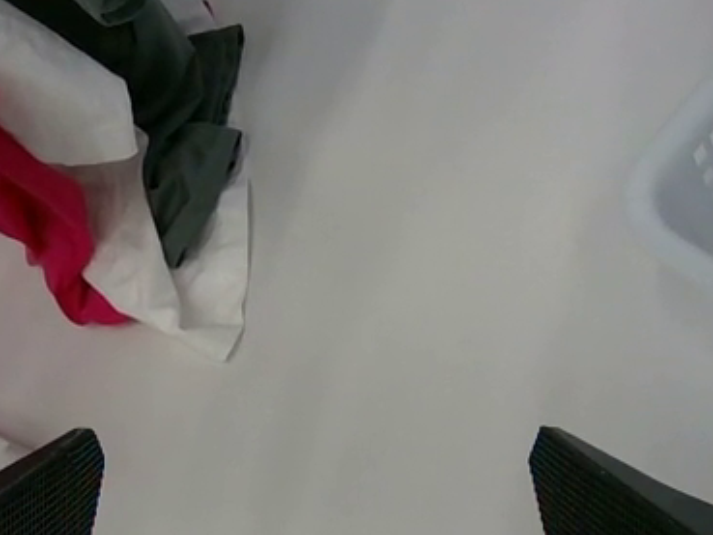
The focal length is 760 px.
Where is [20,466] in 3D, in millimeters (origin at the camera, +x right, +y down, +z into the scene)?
(-53, 31, 114)

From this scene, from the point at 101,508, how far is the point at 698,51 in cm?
48.1

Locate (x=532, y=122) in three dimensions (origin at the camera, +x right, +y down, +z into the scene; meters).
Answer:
(0.110, -0.090, 0.494)

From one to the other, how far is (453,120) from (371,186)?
0.07 m

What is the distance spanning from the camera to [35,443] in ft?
1.87

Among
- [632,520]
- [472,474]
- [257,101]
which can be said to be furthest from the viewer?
[257,101]

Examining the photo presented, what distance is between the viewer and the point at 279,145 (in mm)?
597

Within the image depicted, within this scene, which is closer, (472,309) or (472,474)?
(472,474)

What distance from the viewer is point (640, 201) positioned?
0.32 metres

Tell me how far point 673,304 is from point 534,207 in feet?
0.34

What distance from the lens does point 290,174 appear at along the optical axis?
22.67 inches

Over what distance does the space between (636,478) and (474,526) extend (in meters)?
0.30

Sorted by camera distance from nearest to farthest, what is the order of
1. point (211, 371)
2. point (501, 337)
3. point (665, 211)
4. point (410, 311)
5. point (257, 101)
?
1. point (665, 211)
2. point (501, 337)
3. point (410, 311)
4. point (211, 371)
5. point (257, 101)

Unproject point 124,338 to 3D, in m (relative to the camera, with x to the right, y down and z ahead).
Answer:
(-0.179, 0.055, 0.575)

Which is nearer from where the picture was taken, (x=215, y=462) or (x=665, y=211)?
(x=665, y=211)

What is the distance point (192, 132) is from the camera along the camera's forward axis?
1.969ft

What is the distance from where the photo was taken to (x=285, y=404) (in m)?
0.48

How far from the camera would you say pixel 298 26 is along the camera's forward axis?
25.79 inches

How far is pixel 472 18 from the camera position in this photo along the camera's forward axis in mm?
563

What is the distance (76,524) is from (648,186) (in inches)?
10.59

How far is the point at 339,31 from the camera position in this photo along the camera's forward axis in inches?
24.63

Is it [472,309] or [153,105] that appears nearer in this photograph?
[472,309]

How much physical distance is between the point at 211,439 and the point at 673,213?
12.42 inches
